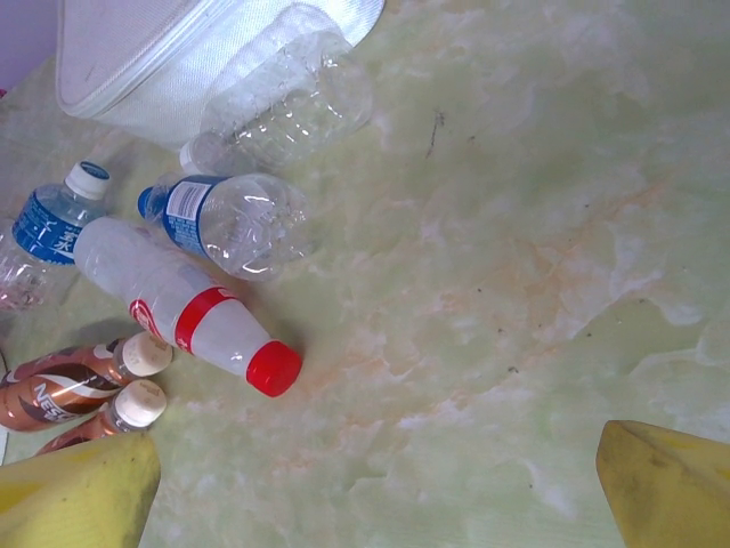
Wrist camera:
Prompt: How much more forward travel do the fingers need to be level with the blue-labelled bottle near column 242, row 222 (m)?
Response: 0.172

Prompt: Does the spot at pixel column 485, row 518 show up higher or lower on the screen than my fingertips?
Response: lower

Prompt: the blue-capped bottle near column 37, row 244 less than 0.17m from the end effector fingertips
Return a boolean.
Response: false

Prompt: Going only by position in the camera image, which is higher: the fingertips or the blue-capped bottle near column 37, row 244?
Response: the blue-capped bottle near column 37, row 244

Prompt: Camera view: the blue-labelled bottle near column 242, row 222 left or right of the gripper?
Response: left

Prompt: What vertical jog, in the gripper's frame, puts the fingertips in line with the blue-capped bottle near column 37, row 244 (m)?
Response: down: 0.065

